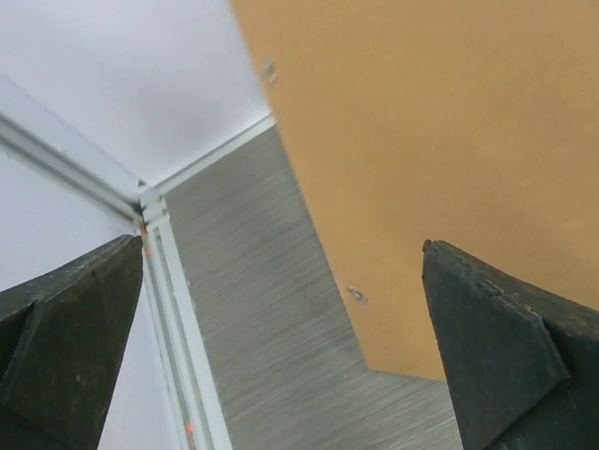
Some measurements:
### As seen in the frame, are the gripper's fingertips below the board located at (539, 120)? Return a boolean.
true

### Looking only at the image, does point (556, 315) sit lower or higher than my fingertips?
lower

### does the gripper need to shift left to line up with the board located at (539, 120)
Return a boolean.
false

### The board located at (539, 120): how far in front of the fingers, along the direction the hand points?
12.9 centimetres

